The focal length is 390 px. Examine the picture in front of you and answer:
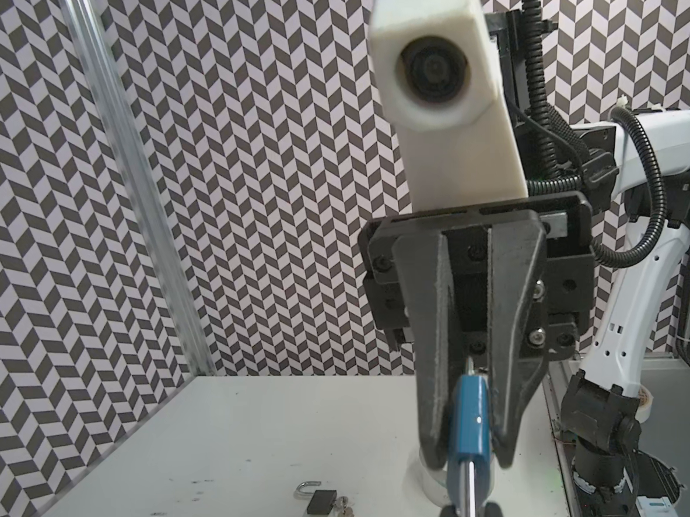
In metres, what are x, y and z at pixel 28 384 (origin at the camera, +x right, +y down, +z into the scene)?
(-0.418, 0.172, 0.679)

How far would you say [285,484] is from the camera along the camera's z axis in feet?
1.86

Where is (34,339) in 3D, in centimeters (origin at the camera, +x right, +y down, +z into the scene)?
(-41.7, 11.6, 69.6)

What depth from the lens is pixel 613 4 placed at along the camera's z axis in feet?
1.81

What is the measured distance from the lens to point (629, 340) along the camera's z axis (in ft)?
1.20

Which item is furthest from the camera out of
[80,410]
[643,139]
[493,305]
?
[80,410]

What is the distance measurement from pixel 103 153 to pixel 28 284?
23.8 cm

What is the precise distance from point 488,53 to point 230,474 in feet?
2.10

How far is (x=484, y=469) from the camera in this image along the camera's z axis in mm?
88

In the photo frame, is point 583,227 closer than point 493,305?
No

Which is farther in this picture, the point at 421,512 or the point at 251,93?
the point at 251,93

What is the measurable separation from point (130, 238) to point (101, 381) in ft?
0.78

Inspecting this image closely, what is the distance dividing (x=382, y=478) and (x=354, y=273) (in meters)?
0.39

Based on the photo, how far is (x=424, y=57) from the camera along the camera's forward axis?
0.413ft

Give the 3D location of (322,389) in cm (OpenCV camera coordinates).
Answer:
(-3.4, 23.7, 76.2)

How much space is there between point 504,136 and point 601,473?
453 mm

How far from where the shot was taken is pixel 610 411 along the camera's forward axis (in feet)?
1.19

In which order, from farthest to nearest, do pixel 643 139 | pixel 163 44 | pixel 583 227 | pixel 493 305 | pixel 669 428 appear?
pixel 163 44, pixel 669 428, pixel 643 139, pixel 583 227, pixel 493 305

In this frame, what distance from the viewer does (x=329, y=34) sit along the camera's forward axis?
27.67 inches

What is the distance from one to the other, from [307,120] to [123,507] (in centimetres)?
60.8

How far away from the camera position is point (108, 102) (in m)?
0.82

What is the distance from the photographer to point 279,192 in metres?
0.81

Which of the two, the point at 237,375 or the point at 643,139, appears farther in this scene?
the point at 237,375
